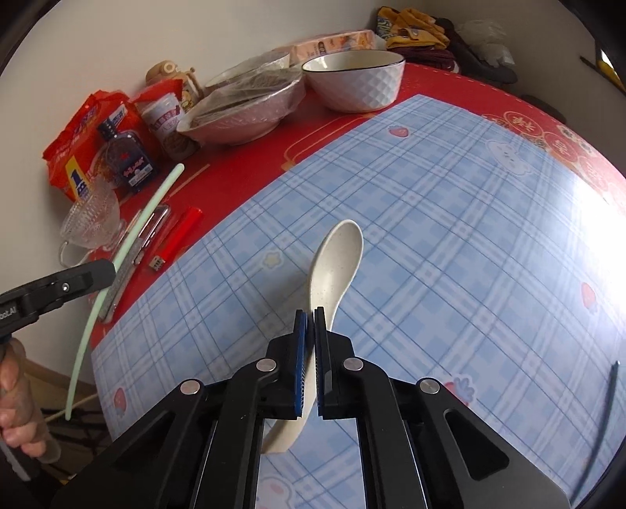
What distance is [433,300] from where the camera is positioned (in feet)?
0.457

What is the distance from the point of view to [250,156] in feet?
0.940

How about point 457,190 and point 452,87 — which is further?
point 452,87

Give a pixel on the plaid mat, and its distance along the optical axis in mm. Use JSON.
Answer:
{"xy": [450, 235], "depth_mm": 159}

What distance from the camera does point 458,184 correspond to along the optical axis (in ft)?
0.595

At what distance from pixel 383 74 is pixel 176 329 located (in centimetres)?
35.1

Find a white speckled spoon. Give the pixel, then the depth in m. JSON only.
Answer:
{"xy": [339, 255], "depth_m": 0.144}

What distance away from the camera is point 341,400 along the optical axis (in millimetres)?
64

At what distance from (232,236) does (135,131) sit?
0.316 metres

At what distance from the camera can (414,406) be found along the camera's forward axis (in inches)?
2.38

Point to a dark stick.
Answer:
(610, 396)

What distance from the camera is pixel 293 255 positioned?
18.6 cm

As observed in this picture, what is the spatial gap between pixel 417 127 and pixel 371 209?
153 millimetres

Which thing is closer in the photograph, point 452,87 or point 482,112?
point 482,112

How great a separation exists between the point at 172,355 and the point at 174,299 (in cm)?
5.3

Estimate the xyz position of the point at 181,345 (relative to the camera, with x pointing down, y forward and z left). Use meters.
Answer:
(0.069, 0.168, 0.103)

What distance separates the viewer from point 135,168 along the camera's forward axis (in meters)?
0.317

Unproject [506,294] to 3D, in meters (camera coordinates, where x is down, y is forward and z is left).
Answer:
(0.024, 0.124, -0.136)

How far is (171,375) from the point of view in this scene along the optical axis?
155 millimetres

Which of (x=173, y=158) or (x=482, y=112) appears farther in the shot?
(x=173, y=158)
